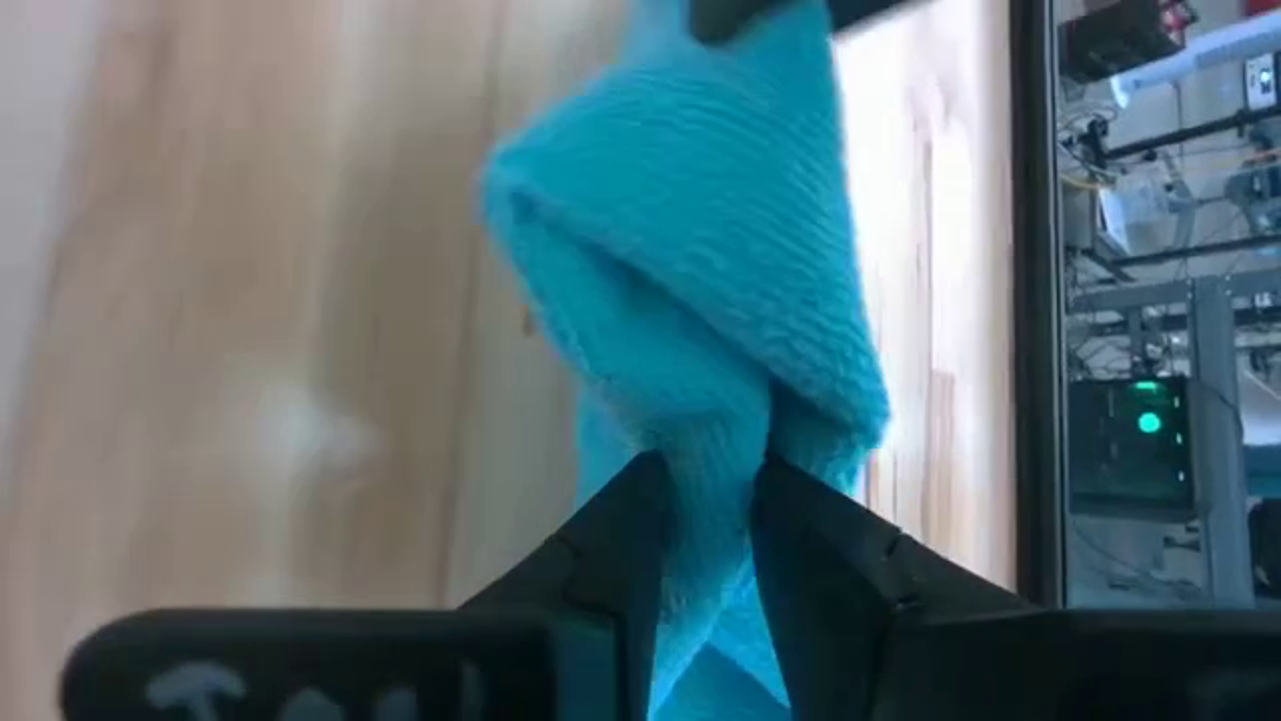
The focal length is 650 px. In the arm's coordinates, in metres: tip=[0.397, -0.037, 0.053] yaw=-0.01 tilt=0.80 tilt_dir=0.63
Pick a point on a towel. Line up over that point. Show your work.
Towel: pixel (705, 433)
Going straight down, the gripper lands at: (509, 454)
Offset right in the picture ≈ -0.013 m, after correcting for the viewing angle (in raw pixels, the point is right of the landing spot)
Offset up in the picture ≈ 0.007 m
Picture right, in the arm's axes = (cos(yaw), sin(yaw)) = (cos(-0.01), sin(-0.01)) = (1.000, -0.010)
Picture up, in the arm's axes = (-sin(yaw), cos(yaw)) = (0.010, 1.000)
Move = offset right · picture right + offset up · picture up = -0.013 · (1.000, -0.010) + 0.007 · (0.010, 1.000) = (-0.013, 0.007) m
New position = tip + move = (0.397, -0.037) + (-0.013, 0.007) = (0.384, -0.030) m
Length of the move = √((-0.013)² + 0.007²) = 0.015 m
Already lined up (within 0.02 m)? 0.015 < 0.02, so yes
